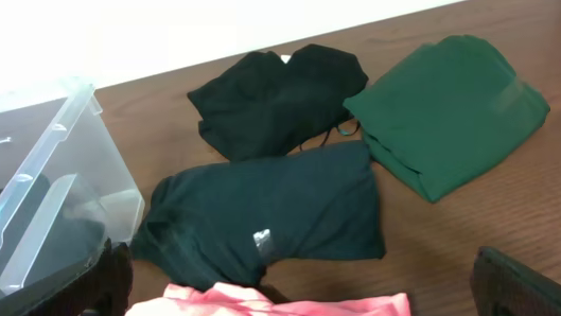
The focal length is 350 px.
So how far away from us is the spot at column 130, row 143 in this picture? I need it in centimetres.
45.5 centimetres from the camera.

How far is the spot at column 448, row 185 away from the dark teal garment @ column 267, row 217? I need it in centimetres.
Looks like 14.8 centimetres.

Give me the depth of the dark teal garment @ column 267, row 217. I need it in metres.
The camera is 0.264 metres from the dark teal garment @ column 267, row 217.

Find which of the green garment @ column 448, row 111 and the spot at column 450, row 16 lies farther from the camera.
the spot at column 450, row 16

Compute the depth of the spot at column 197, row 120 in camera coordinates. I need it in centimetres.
The camera is 46.2 centimetres from the spot at column 197, row 120.

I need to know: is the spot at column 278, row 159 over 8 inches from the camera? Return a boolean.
True

